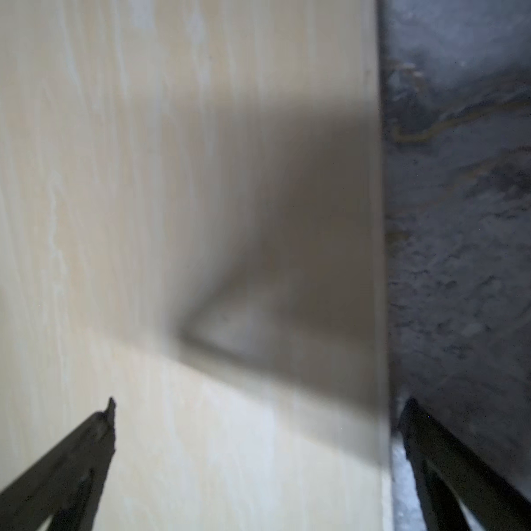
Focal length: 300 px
the thin plywood board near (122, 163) depth from viewpoint ... 11.0 cm
end effector lateral offset to the thin plywood board ... left 5.3 cm
